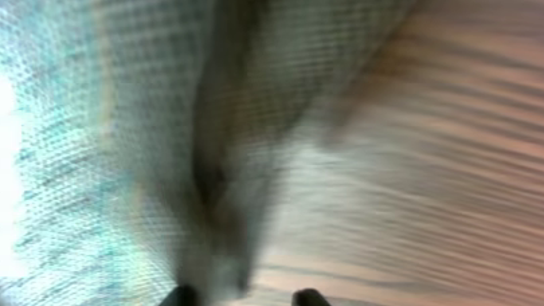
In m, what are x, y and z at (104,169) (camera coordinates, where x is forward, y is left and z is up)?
(0.127, 0.050, -0.005)

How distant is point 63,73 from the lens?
0.364 feet

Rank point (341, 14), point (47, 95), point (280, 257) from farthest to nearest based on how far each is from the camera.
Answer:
point (280, 257) → point (47, 95) → point (341, 14)

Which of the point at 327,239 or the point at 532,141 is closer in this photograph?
the point at 532,141

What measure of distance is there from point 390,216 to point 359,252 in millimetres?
17

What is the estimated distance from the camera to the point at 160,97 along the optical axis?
11.1cm

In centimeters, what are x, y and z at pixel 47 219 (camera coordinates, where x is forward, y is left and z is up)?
(14.4, 7.7, -2.3)

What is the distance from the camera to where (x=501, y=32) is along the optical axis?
93 millimetres

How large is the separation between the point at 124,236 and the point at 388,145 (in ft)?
0.294

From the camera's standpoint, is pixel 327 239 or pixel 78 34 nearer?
pixel 78 34

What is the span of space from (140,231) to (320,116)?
71mm

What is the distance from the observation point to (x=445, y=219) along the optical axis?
12.3 cm

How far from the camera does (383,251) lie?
133mm

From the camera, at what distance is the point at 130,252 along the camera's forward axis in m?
0.147

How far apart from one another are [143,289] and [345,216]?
8.2 centimetres

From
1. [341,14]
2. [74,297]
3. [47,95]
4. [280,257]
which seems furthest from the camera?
[74,297]

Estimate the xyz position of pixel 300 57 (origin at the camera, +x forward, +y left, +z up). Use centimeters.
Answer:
(10.2, -0.6, 2.2)

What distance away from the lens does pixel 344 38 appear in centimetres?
9.8

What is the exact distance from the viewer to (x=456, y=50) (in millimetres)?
96

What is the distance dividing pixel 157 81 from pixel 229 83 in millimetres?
18

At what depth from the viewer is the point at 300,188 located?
0.408ft
